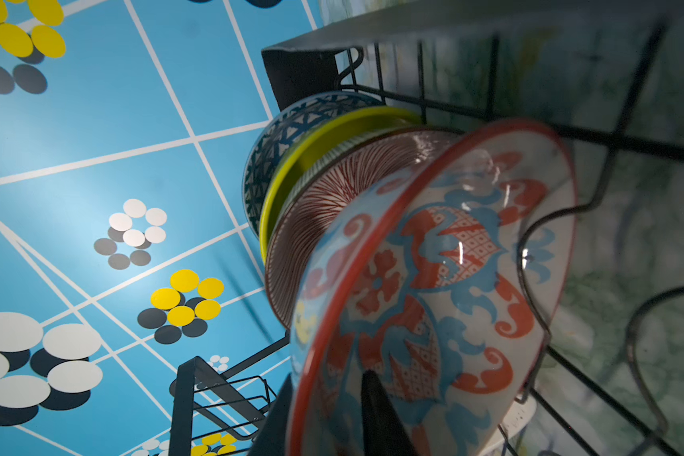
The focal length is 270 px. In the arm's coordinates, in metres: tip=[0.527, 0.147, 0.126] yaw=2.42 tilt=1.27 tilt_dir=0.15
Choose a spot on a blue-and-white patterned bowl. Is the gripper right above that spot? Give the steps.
Blue-and-white patterned bowl: pixel (275, 136)
Going straight down, the gripper lands at: (546, 262)
Gap right in the image ~ -0.106 m
Gap up in the image ~ -0.012 m (measured in the arm's xy plane; from this camera angle, the point appears above the landing spot)
Image right, in the arm's axes = (cos(yaw), sin(yaw)) = (cos(2.42), sin(2.42)) = (-0.751, 0.661)
Image up, in the arm's axes = (-sin(yaw), cos(yaw)) = (-0.661, -0.751)
Move = gap right * image right + gap up * image up = -0.106 * (-0.751, 0.661) + (-0.012) * (-0.661, -0.751) = (0.088, -0.061) m
Goal = tip + move = (0.527, 0.147) + (0.088, -0.061) = (0.615, 0.086) m
Length of the move = sqrt(0.088**2 + (-0.061)**2) = 0.107 m
Lined up (within 0.02 m)? 0.107 >= 0.02, so no
